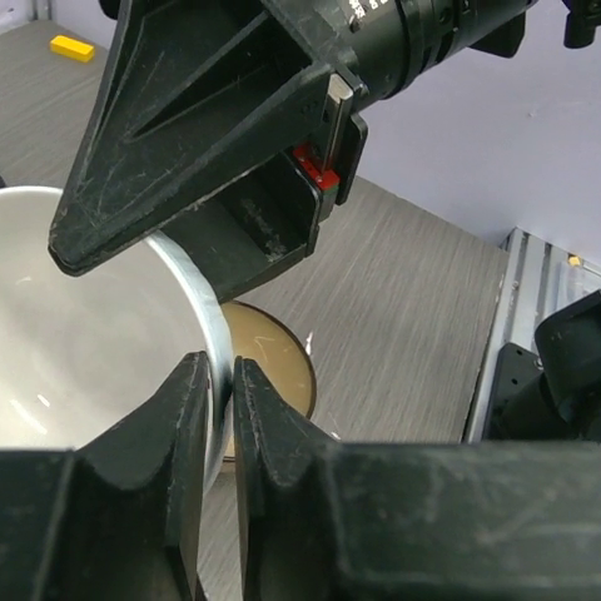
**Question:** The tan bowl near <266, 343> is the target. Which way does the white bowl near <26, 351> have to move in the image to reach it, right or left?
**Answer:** right

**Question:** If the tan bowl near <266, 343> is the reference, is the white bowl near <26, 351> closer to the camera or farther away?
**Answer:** closer

